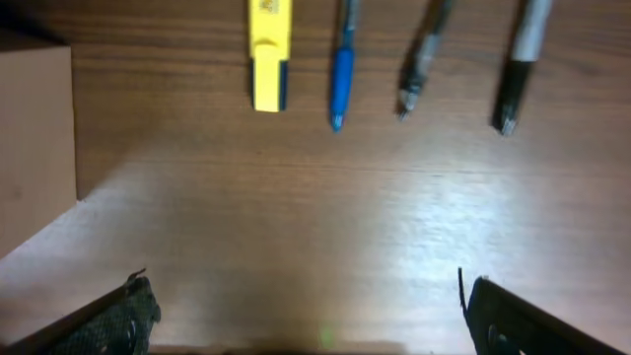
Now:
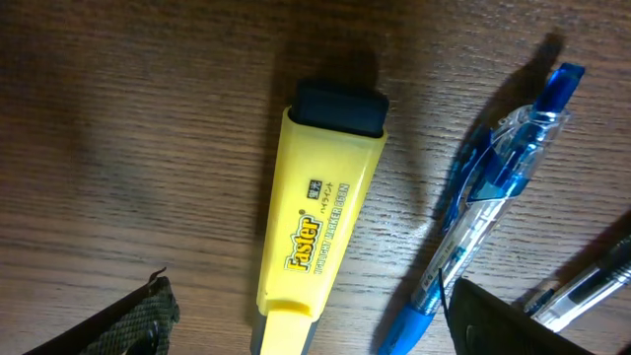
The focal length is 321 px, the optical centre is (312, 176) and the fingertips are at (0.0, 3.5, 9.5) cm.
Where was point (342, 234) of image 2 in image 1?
out of view
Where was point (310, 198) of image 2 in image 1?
out of view
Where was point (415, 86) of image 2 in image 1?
out of view
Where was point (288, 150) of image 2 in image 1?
out of view
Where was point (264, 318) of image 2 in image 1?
[254, 58]
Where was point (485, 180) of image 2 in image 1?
out of view
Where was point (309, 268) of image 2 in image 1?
[273, 9]
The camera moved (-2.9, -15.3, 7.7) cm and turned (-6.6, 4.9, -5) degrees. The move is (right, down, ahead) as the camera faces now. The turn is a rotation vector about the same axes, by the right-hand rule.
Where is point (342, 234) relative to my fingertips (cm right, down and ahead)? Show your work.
In image 1: out of view, so can't triangulate
Depth by eye ≈ 9.2 cm
Right of the camera = (x − centre x) × depth ÷ focal length = (342 − 312) × 9.2 ÷ 321 = 0.9 cm
Down from the camera = (y − centre y) × depth ÷ focal length = (234 − 176) × 9.2 ÷ 321 = 1.7 cm
From the fingertips = (right, down, depth) − fingertips = (0.9, 1.7, 9.2) − (0.0, 3.5, 9.5) = (0.9, -1.8, -0.3) cm
Is that point where the fingertips would close? maybe
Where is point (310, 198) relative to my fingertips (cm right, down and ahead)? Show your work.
In image 1: out of view, so can't triangulate
Depth by eye ≈ 8.5 cm
Right of the camera = (x − centre x) × depth ÷ focal length = (310 − 312) × 8.5 ÷ 321 = -0.1 cm
Down from the camera = (y − centre y) × depth ÷ focal length = (198 − 176) × 8.5 ÷ 321 = 0.6 cm
From the fingertips = (right, down, depth) − fingertips = (-0.1, 0.6, 8.5) − (0.0, 3.5, 9.5) = (-0.1, -2.9, -1.0) cm
Is that point where the fingertips would close? no
